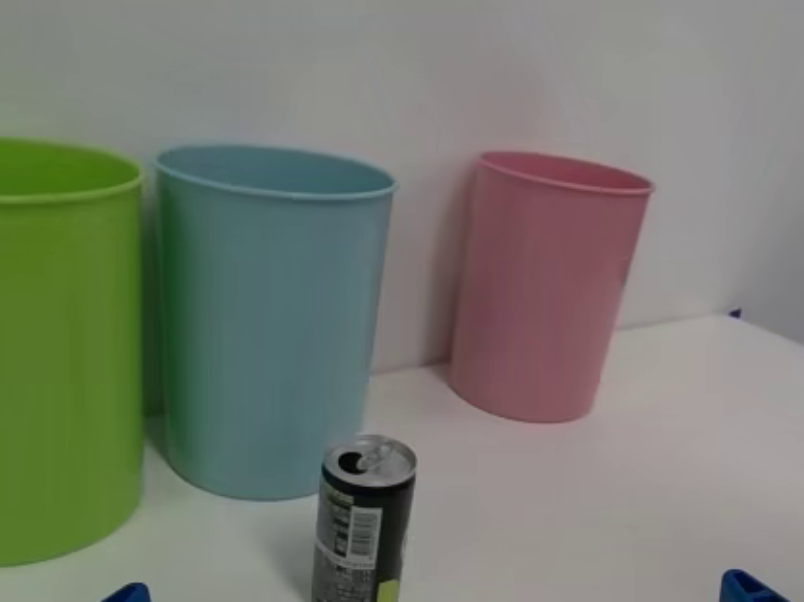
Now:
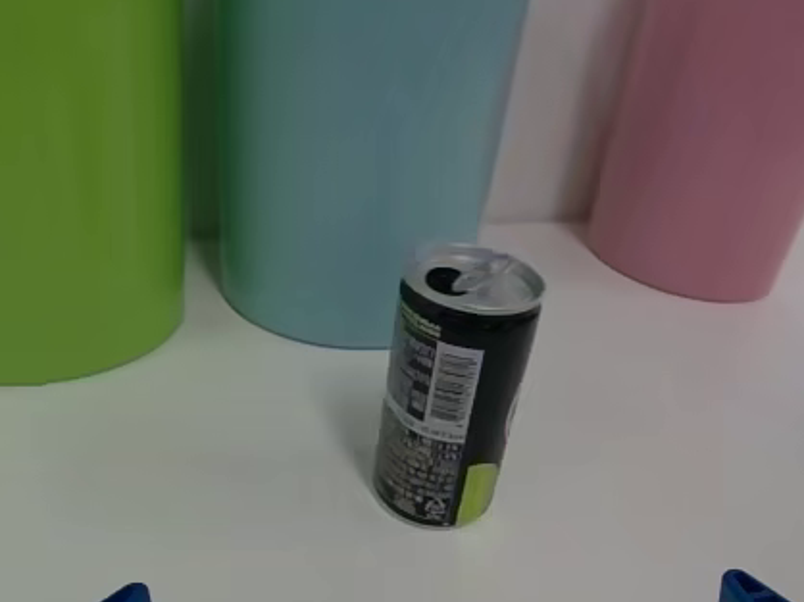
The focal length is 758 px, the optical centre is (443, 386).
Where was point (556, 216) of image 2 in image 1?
[424, 362]
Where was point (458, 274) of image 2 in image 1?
[360, 456]
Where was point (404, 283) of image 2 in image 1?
[324, 468]
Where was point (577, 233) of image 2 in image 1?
[442, 375]
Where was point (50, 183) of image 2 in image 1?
[61, 418]
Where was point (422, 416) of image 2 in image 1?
[344, 554]
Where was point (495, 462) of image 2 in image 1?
[396, 578]
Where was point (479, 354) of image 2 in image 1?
[379, 511]
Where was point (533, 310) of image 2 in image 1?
[411, 477]
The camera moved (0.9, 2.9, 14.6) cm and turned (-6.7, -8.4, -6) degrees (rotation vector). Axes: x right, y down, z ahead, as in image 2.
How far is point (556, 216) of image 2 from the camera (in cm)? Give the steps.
Match in image 1: (424, 362)
Lens distortion: small
Without the rotation = (424, 362) rotated by (6.7, 8.4, 6) degrees = (543, 276)
Shift in y = 276 - 216 = 60 px
Pixels from centre = 276 - 386 = -110 px
Depth = (focal length * move down - pixels from centre * move ahead) / shift = (758 * 2.9 - (-110) * 14.6) / 60 = (2198.2 - (-1606)) / 60 = 3804.2 / 60 = 63.4 cm
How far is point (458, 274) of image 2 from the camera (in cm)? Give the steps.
Match in image 1: (360, 456)
Lens distortion: small
Without the rotation = (360, 456) rotated by (6.7, 8.4, 6) degrees = (469, 364)
Shift in y = 364 - 274 = 90 px
Pixels from centre = 364 - 386 = -22 px
Depth = (focal length * move down - pixels from centre * move ahead) / shift = (758 * 2.9 - (-22) * 14.6) / 90 = (2198.2 - (-321.2)) / 90 = 2519.4 / 90 = 28.0 cm
